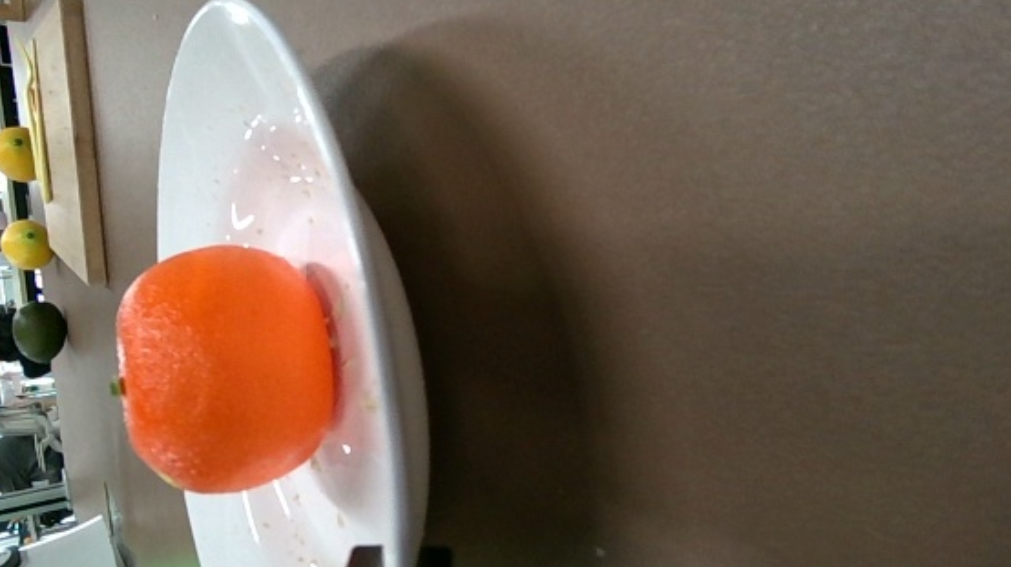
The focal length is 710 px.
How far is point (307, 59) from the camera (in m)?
0.23
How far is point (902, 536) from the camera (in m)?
0.09
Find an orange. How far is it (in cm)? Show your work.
Position in the image: (225, 367)
Edges: (224, 244), (235, 490)
Span in the image = sqrt((235 - 224)^2 + (490 - 244)^2) = 246 px
True span ≈ 6.8 cm
Depth = focal length * true span / span in the image = 710 * 6.8 / 246 = 19.6 cm
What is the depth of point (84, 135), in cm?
59.5
